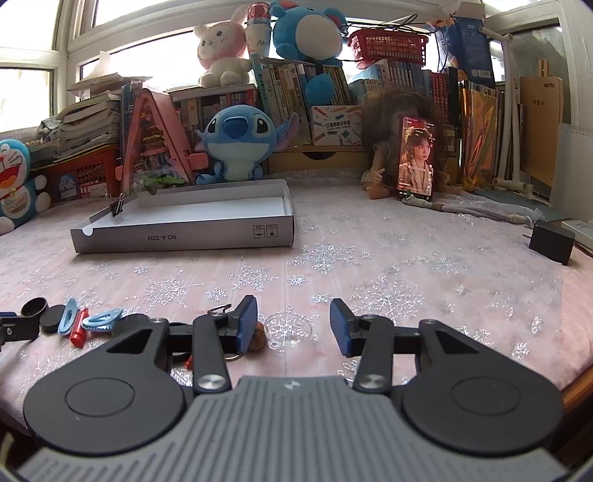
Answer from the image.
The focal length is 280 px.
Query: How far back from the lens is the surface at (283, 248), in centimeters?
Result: 30.2 centimeters
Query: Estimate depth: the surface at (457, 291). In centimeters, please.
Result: 20.5 centimeters
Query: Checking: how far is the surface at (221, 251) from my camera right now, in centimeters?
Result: 29.6 centimeters
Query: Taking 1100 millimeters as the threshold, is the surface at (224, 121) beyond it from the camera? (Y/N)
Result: N
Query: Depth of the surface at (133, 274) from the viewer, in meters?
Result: 0.246 meters
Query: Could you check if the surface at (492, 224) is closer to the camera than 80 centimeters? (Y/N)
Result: Y
